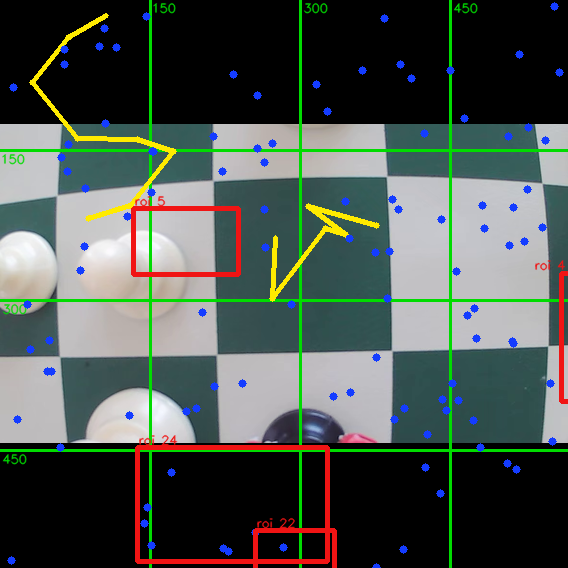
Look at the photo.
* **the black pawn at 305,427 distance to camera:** 11.4 cm.
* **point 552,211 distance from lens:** 12.2 cm.
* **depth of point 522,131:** 12.3 cm.
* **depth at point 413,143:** 12.4 cm.
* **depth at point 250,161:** 12.5 cm.
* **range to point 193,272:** 12.5 cm.
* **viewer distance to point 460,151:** 12.3 cm.
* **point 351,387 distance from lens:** 12.4 cm.
